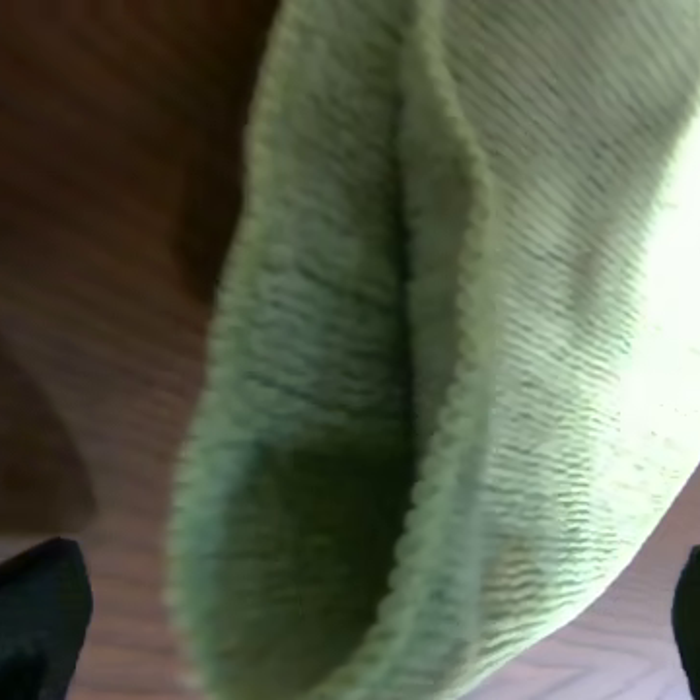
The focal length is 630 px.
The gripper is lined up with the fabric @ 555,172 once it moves 1 inch right and 2 inches up.
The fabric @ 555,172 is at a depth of 4 inches.
